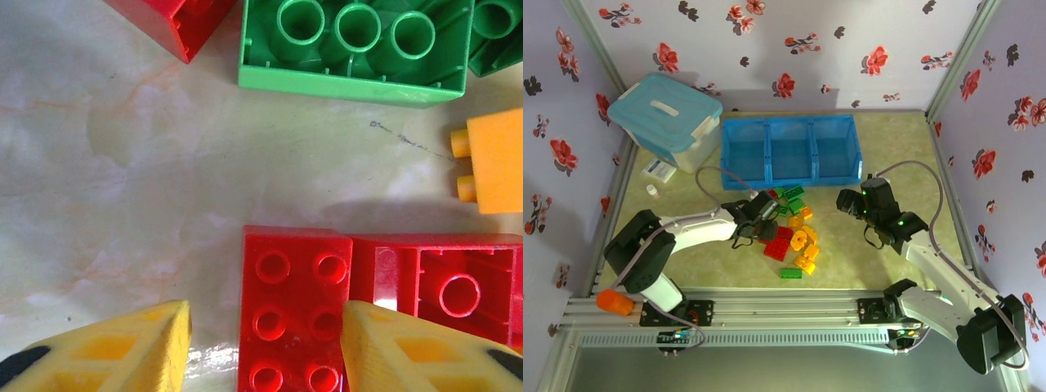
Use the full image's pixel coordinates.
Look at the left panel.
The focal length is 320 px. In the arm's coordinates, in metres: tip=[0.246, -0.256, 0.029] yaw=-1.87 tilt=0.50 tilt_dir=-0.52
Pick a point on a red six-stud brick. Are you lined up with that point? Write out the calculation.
Red six-stud brick: pixel (293, 310)
Going straight down, the gripper lands at: (265, 295)
Error right in the image ≈ 0.008 m
Error up in the image ≈ -0.003 m
Image right, in the arm's axes = (cos(yaw), sin(yaw)) = (cos(-1.87), sin(-1.87)) = (-0.295, -0.956)
Image up, in the arm's axes = (-sin(yaw), cos(yaw)) = (0.956, -0.295)
Move = error right × image right + error up × image up = 0.008 × (-0.295, -0.956) + (-0.003) × (0.956, -0.295) = (-0.005, -0.007) m
New position = tip + move = (0.246, -0.256) + (-0.005, -0.007) = (0.241, -0.263) m
Distance to move = √((-0.005)² + (-0.007)²) = 0.009 m
Lined up (within 0.02 m)? 0.009 < 0.02, so yes
